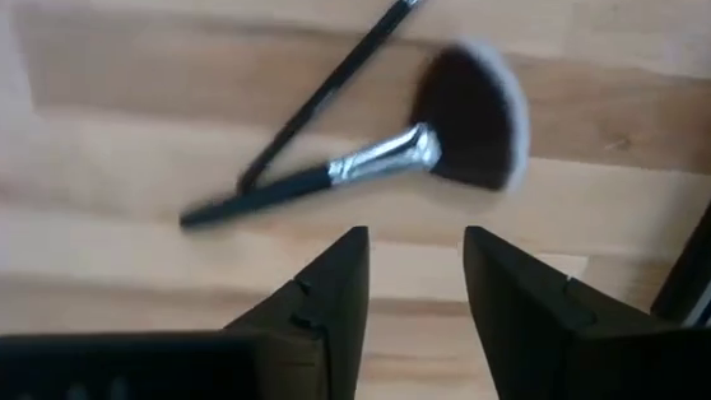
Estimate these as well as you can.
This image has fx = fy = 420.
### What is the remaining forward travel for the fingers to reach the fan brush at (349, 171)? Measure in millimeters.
64 mm.

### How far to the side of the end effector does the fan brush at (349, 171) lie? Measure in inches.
0.9 in left.

